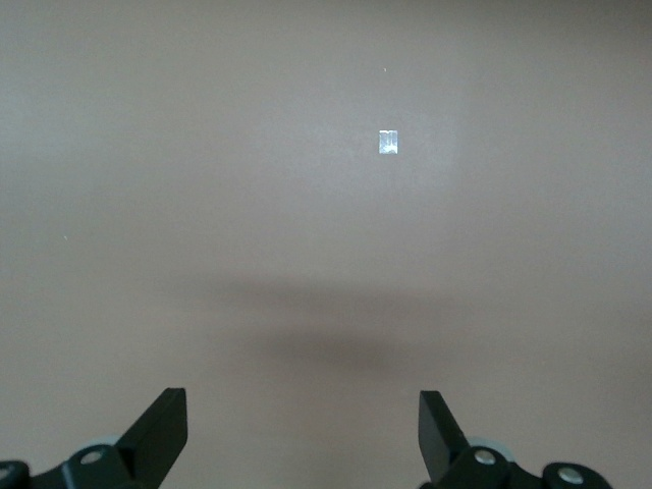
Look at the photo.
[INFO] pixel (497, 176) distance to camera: 51.7cm
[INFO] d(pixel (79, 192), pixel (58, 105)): 12.0cm
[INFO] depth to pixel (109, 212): 55.1cm
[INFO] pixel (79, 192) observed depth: 55.0cm
